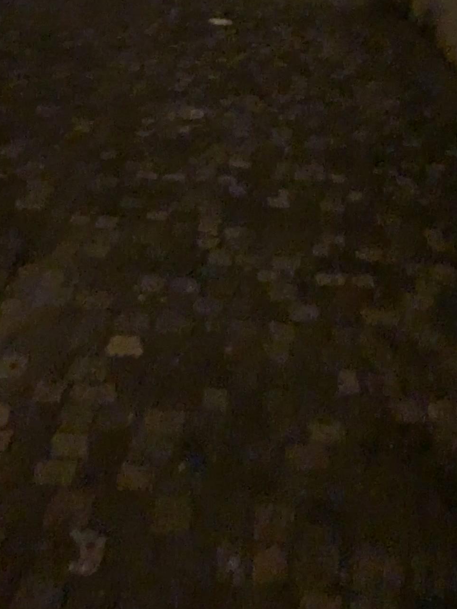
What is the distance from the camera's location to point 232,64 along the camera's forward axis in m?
4.56

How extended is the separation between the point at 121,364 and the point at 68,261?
57 cm

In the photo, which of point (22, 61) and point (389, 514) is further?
point (22, 61)

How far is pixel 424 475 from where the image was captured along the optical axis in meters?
1.73

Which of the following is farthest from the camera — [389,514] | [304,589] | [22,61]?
[22,61]

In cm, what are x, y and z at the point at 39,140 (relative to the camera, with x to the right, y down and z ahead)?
(-83, -72, 326)

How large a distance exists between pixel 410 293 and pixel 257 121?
1.63 m

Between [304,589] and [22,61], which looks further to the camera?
[22,61]

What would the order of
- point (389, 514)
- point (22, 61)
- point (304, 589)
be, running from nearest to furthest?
point (304, 589) < point (389, 514) < point (22, 61)

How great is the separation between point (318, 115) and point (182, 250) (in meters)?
1.71

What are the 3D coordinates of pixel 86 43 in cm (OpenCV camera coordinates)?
(-90, -166, 470)

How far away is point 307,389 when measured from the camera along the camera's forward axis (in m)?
1.95

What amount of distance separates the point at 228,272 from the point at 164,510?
39.8 inches

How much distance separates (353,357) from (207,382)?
420 mm

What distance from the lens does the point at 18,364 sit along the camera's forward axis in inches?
76.7

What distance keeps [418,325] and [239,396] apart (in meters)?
0.64

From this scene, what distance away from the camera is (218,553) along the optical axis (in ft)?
4.93

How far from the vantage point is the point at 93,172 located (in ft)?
9.92

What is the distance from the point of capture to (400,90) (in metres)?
4.40

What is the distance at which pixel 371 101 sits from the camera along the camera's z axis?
4187 mm

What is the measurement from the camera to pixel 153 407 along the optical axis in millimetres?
1844

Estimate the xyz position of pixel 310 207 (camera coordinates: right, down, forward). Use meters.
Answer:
(0.31, -0.37, 2.91)
